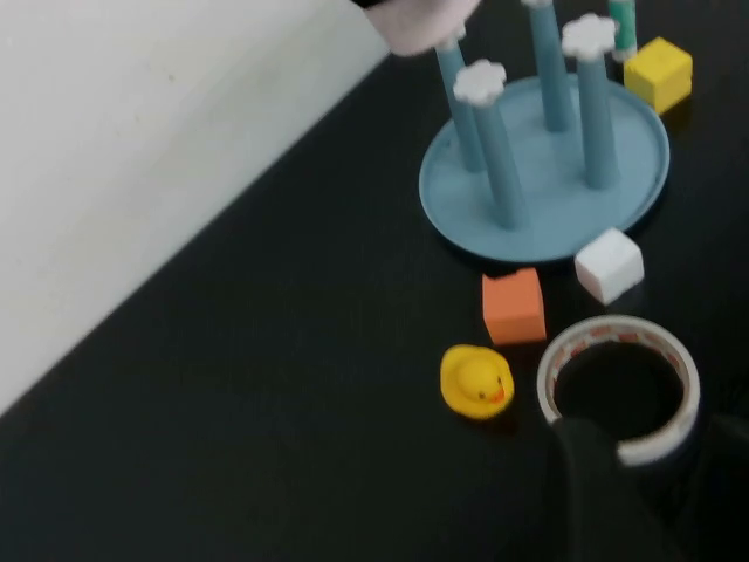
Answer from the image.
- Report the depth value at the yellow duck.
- 453mm.
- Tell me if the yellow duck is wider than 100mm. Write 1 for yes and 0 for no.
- 0
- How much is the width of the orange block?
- 39mm.
